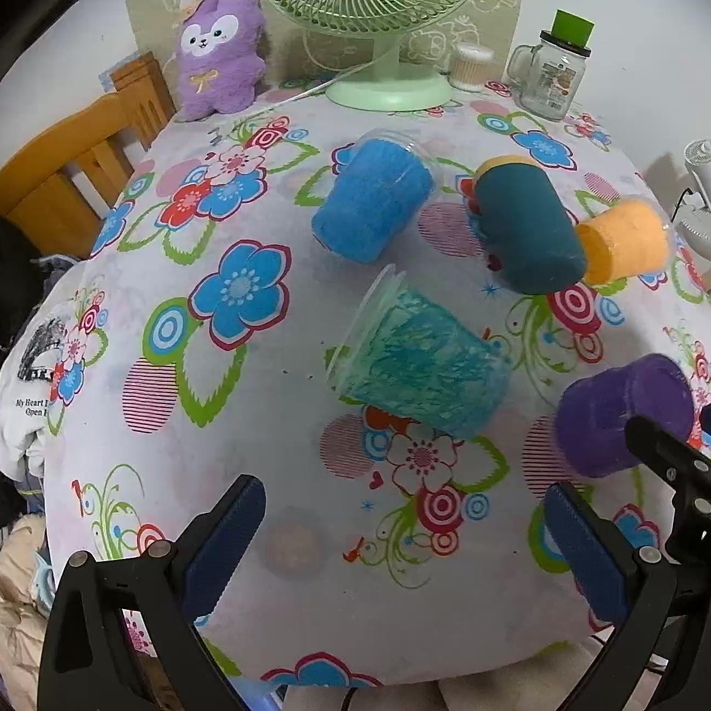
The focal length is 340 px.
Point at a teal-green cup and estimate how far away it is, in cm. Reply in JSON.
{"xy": [420, 366], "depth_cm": 14.9}
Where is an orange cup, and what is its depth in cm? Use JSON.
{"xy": [623, 241], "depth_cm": 20.0}
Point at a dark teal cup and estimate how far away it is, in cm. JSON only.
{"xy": [530, 230], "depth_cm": 19.7}
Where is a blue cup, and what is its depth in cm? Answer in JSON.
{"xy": [370, 202], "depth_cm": 19.3}
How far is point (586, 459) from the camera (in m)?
0.18
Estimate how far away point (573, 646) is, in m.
0.16
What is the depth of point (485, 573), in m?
0.17
